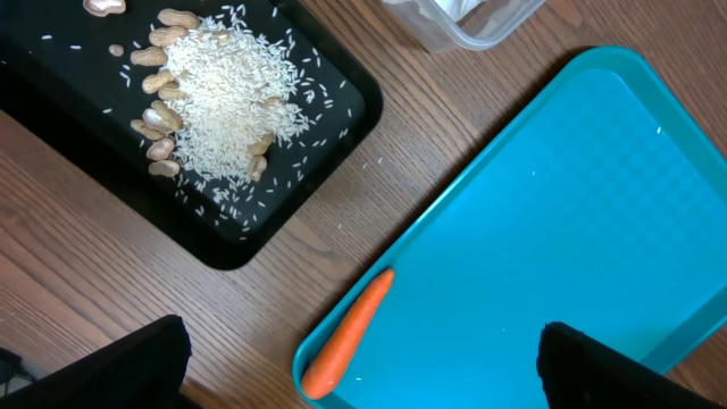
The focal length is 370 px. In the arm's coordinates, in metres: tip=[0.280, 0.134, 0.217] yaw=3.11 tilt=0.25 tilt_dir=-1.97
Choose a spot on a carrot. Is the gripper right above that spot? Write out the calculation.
Carrot: pixel (326, 369)
Going straight down, the gripper lands at: (338, 187)
Gap right in the image ≈ -0.012 m
Gap up in the image ≈ -0.157 m
Image right, in the arm's axes = (cos(yaw), sin(yaw)) = (cos(3.11), sin(3.11)) = (-1.000, 0.032)
Image up, in the arm's axes = (-sin(yaw), cos(yaw)) = (-0.032, -1.000)
Move = gap right × image right + gap up × image up = -0.012 × (-1.000, 0.032) + (-0.157) × (-0.032, -1.000) = (0.017, 0.157) m
New position = tip + move = (0.280, 0.134) + (0.017, 0.157) = (0.297, 0.291) m
Length of the move = √(0.017² + 0.157²) = 0.158 m
Lined up (within 0.02 m)? 0.158 ≥ 0.02, so no
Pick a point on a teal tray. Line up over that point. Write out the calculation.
Teal tray: pixel (571, 233)
Going straight down, the gripper lands at: (338, 187)
Gap right in the image ≈ 0.215 m
Gap up in the image ≈ -0.043 m
Image right, in the arm's axes = (cos(yaw), sin(yaw)) = (cos(3.11), sin(3.11)) = (-1.000, 0.032)
Image up, in the arm's axes = (-sin(yaw), cos(yaw)) = (-0.032, -1.000)
Move = gap right × image right + gap up × image up = 0.215 × (-1.000, 0.032) + (-0.043) × (-0.032, -1.000) = (-0.214, 0.050) m
New position = tip + move = (0.280, 0.134) + (-0.214, 0.050) = (0.066, 0.184) m
Length of the move = √((-0.214)² + 0.050²) = 0.220 m
Already lined up (within 0.02 m)? 0.220 ≥ 0.02, so no
